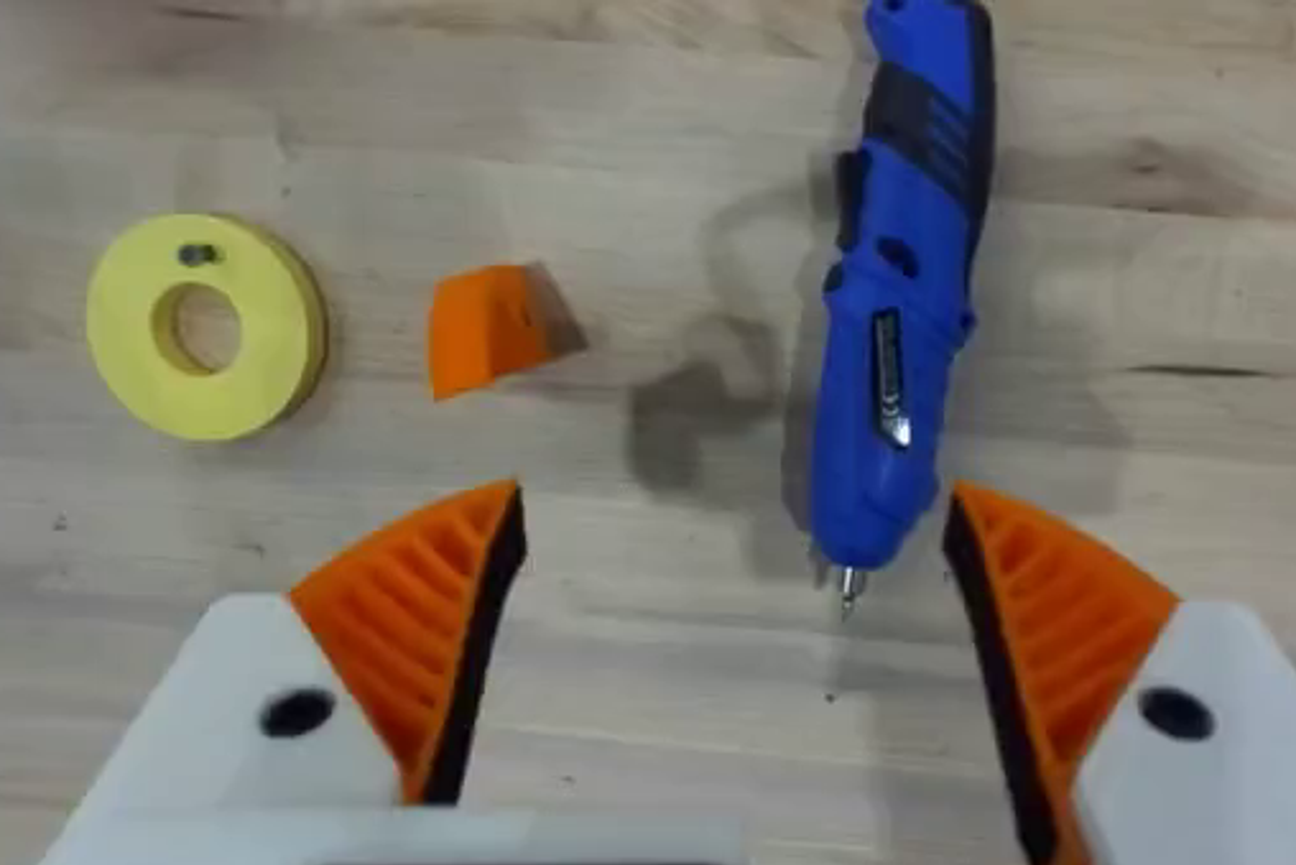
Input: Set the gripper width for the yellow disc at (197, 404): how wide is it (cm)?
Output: 9.2 centimeters
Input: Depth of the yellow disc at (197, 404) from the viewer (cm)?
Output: 37.2 centimeters
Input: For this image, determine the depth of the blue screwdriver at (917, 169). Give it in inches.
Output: 12.7 inches
